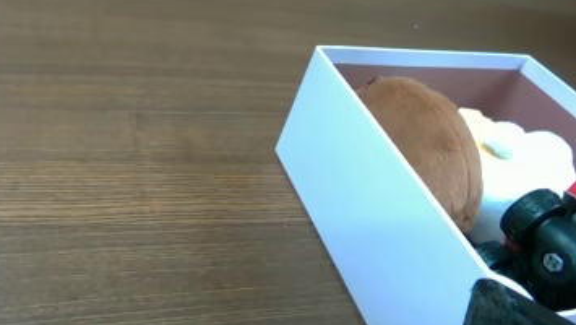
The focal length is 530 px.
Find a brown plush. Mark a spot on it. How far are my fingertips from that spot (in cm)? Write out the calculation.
Where the fingertips would meet: at (209, 304), depth ≈ 9.5 cm
Brown plush: at (414, 111), depth ≈ 30.4 cm
Ahead = object depth − fingertip depth = 30.4 − 9.5 = 20.9 cm
Right of the fingertips ≈ 11.6 cm
Down from the fingertips ≈ -3.8 cm
Straight-line distance = √(ahead² + right² + down²) = √(20.9² + 11.6² + (-3.8)²) = 24.2 cm
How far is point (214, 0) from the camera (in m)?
0.554
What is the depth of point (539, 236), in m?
0.267
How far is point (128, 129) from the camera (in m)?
0.370
